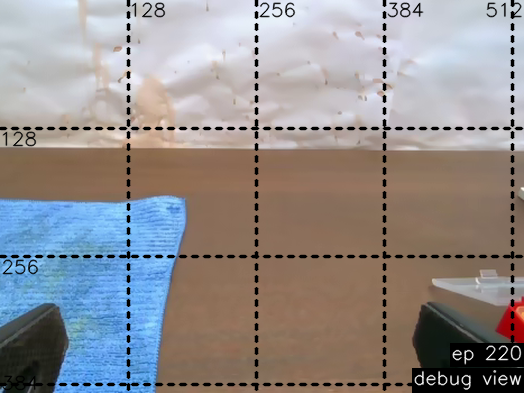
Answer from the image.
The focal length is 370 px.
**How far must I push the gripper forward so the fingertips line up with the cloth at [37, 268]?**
~200 mm.

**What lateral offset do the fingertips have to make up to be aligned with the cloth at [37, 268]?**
Left 203 mm.

